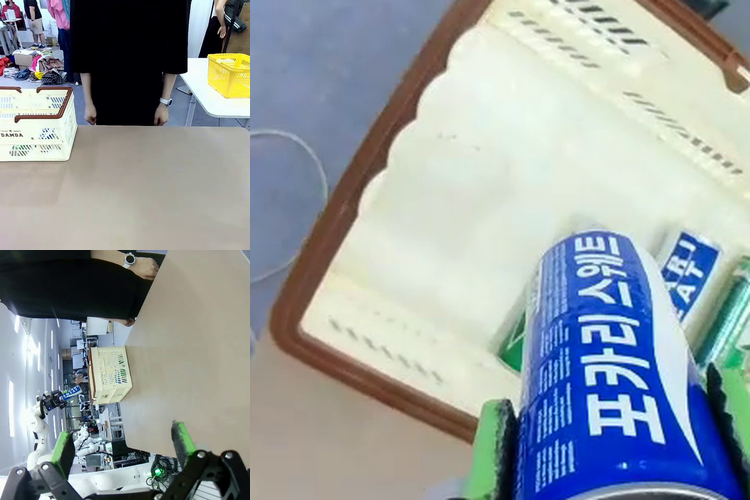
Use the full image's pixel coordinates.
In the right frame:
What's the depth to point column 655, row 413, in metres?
0.116 metres
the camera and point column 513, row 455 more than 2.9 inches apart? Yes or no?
Yes
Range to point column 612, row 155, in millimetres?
520 millimetres
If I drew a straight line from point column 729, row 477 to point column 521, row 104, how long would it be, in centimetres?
43.1 centimetres
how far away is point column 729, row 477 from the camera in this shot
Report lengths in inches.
4.1 inches
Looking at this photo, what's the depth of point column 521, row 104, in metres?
0.500 metres
